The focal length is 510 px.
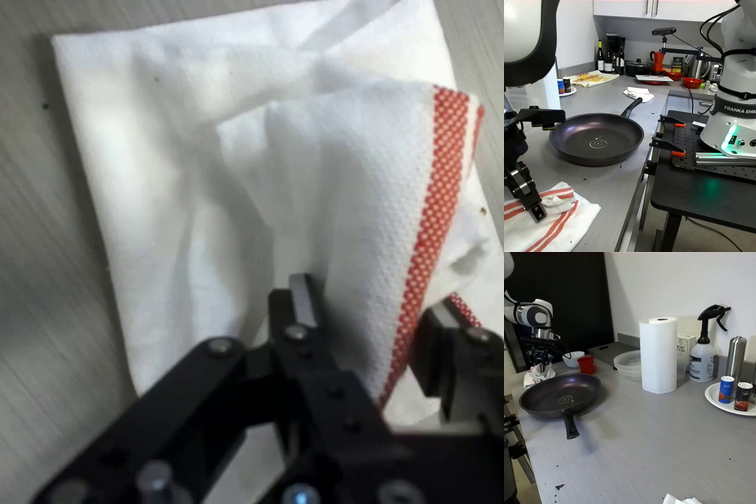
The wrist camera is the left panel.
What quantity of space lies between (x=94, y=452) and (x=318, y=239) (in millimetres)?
80

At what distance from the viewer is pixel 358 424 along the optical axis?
0.292ft

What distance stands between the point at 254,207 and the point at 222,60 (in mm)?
47

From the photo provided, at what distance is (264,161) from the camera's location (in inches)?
5.83

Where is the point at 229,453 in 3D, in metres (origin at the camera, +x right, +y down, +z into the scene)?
(-0.005, 0.047, 0.118)

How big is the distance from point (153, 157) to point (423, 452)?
12.5 centimetres

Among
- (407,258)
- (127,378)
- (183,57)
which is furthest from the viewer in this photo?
(127,378)

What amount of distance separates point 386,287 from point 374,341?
14 millimetres

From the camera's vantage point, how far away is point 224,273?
0.181m

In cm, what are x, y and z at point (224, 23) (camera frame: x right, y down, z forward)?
(-1.0, -8.1, 18.2)

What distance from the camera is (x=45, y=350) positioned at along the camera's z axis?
18.7cm

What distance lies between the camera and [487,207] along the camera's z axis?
0.736 feet

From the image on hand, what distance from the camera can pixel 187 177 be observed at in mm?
174

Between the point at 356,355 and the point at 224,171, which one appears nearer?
the point at 356,355

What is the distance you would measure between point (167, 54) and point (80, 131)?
0.123 feet

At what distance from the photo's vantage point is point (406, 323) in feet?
0.409

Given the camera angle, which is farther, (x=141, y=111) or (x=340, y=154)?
(x=141, y=111)

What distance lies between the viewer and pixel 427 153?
0.376ft

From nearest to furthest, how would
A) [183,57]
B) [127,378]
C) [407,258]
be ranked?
[407,258], [183,57], [127,378]

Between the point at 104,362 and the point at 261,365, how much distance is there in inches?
3.66

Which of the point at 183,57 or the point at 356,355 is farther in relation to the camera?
the point at 183,57

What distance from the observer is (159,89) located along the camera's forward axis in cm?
16.7

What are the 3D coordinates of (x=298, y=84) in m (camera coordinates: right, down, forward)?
(0.014, -0.051, 0.156)
